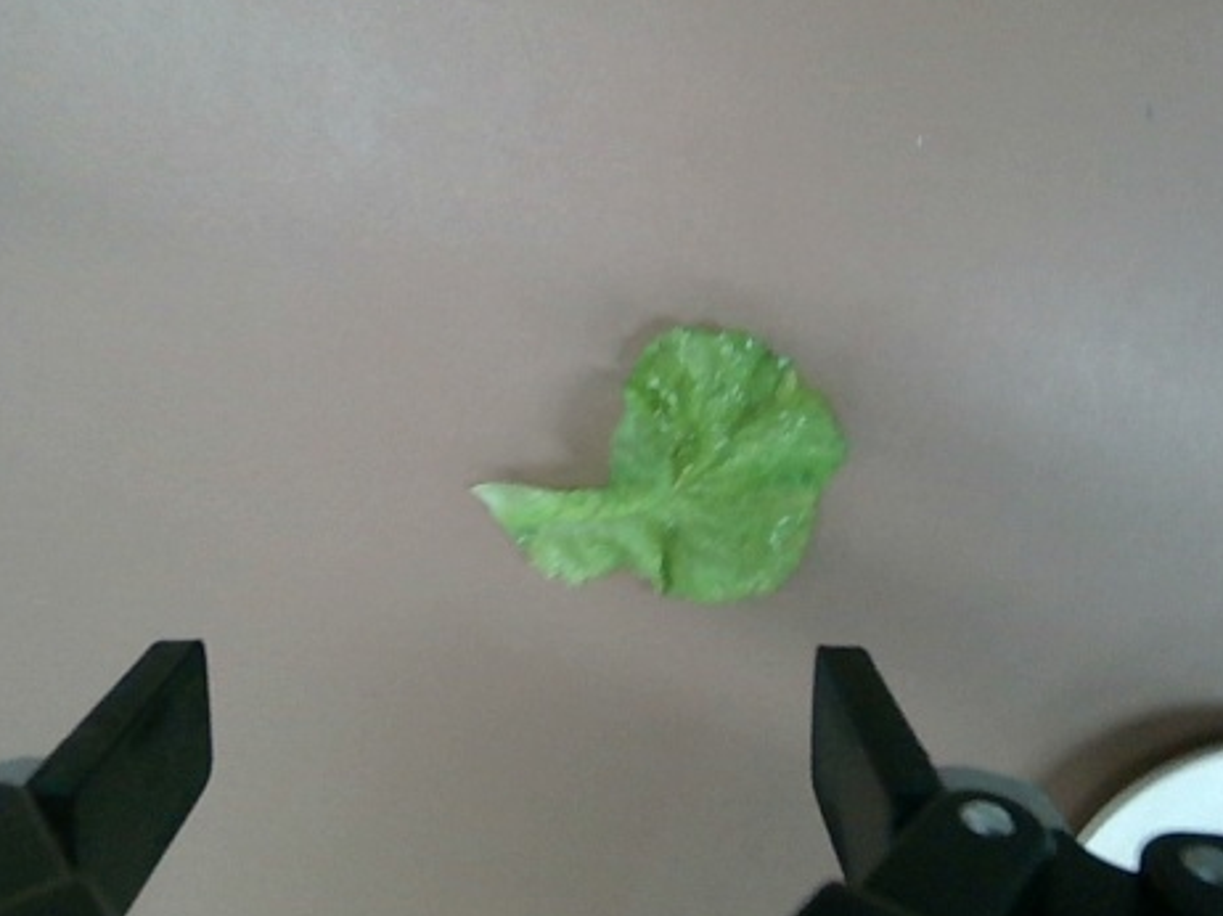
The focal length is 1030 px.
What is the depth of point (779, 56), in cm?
46.8
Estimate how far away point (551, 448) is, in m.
0.487
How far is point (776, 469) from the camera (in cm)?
47.7
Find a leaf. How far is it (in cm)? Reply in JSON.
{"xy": [729, 448], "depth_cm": 47.6}
